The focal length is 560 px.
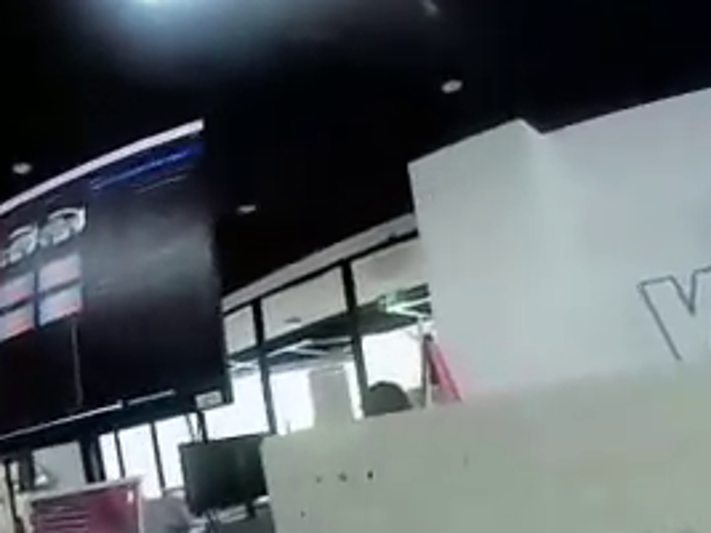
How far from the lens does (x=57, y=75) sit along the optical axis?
2.189 metres

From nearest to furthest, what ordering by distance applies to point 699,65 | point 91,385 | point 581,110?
1. point 91,385
2. point 699,65
3. point 581,110

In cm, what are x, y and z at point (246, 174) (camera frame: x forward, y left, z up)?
(340.7, 67.2, 58.4)

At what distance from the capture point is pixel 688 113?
2.496m

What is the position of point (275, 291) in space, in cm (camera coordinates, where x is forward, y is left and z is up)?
(502.3, 71.0, -20.5)

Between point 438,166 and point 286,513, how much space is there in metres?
2.900

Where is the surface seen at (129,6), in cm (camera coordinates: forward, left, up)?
(196.6, 92.3, 108.9)

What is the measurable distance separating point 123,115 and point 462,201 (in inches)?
72.09

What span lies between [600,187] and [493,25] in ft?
3.390

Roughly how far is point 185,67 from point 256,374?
128.12 inches

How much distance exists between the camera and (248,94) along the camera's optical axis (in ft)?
8.887

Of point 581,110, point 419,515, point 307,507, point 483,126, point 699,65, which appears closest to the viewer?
point 419,515

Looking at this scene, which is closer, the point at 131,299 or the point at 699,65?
the point at 131,299

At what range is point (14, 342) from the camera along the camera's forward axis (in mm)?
657

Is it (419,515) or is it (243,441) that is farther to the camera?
(243,441)

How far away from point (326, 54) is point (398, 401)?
160.2cm

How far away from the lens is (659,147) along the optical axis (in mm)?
2581

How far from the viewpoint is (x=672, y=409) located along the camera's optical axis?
0.248 metres

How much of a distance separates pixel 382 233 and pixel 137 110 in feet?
6.955

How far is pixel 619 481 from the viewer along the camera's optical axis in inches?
10.21

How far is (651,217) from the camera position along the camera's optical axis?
255.8 cm

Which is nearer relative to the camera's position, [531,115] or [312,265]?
[531,115]

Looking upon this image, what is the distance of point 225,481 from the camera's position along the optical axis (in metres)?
2.750
